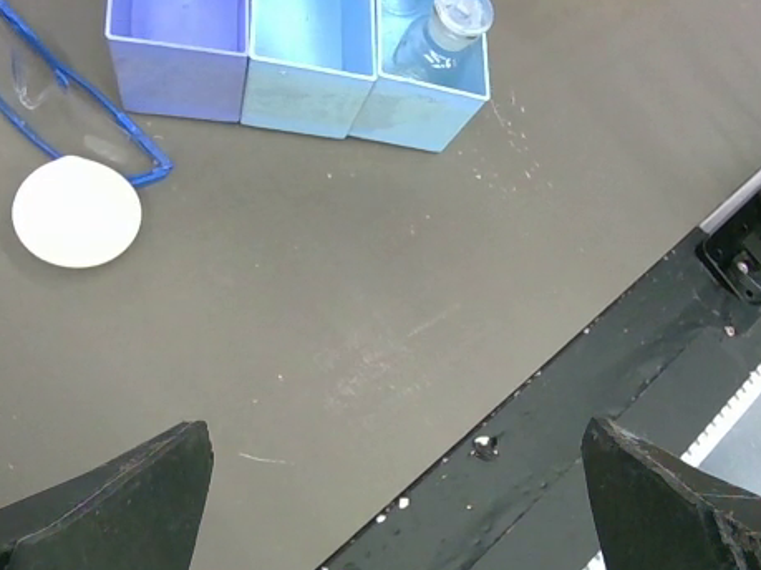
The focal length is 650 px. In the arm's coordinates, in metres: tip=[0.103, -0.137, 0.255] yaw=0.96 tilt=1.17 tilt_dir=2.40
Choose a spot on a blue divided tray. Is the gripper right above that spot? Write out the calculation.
Blue divided tray: pixel (312, 37)
Where the gripper would land: (271, 496)
Gap right in the image ~ 0.009 m
Gap up in the image ~ 0.314 m
Image right, in the arm's axes = (cos(yaw), sin(yaw)) = (cos(0.96), sin(0.96)) = (0.574, 0.819)
Image up, in the arm's axes = (-sin(yaw), cos(yaw)) = (-0.819, 0.574)
Move = gap right * image right + gap up * image up = 0.009 * (0.574, 0.819) + 0.314 * (-0.819, 0.574) = (-0.252, 0.188) m
Target = tip + move = (0.103, -0.137) + (-0.252, 0.188) = (-0.149, 0.051) m
Distance to move = sqrt((-0.252)**2 + 0.188**2) = 0.314 m
Lined up (within 0.02 m)? 0.314 >= 0.02, so no
